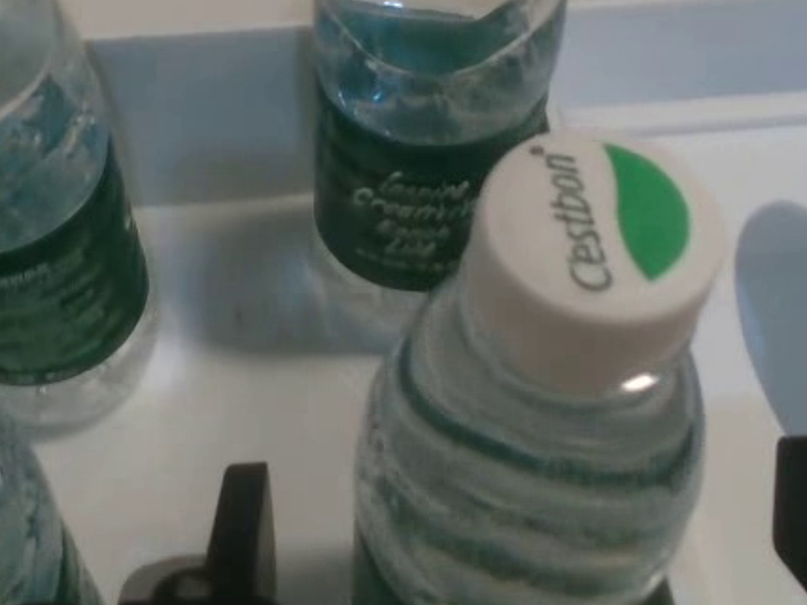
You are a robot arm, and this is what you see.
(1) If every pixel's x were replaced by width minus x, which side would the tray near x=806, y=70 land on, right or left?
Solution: Left.
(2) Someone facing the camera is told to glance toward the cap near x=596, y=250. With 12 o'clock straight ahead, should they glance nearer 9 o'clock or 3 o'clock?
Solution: 9 o'clock.
